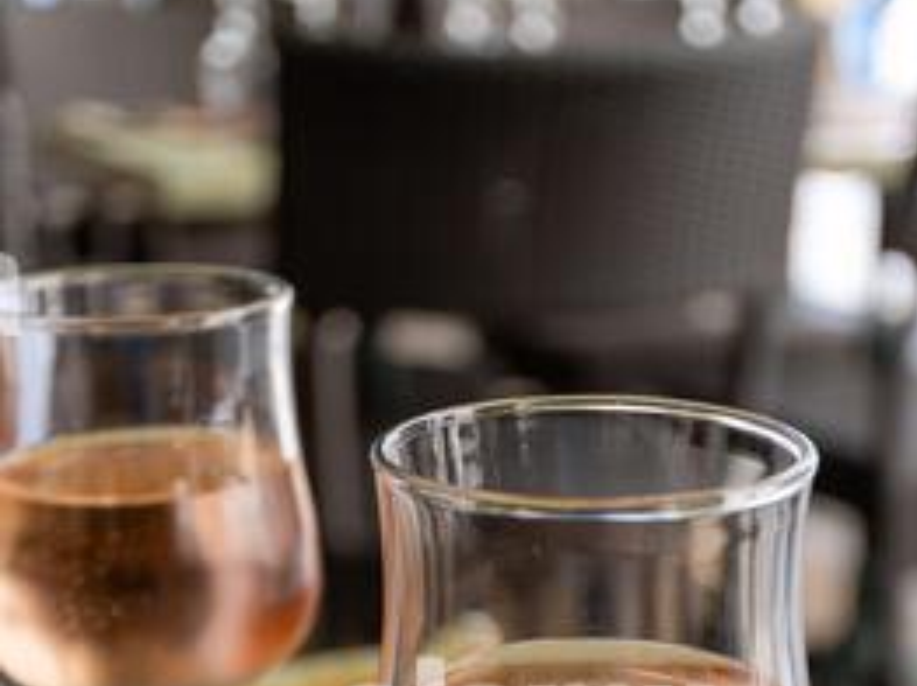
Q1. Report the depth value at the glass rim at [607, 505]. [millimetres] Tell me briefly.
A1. The glass rim at [607, 505] is at a depth of 512 millimetres.

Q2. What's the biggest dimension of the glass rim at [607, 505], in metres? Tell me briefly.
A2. Taking its longest dimension, the glass rim at [607, 505] measures about 0.068 metres.

